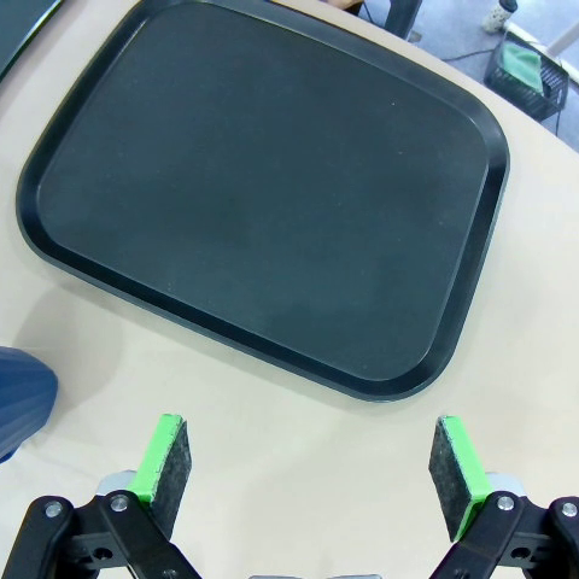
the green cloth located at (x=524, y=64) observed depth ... 130.5 centimetres
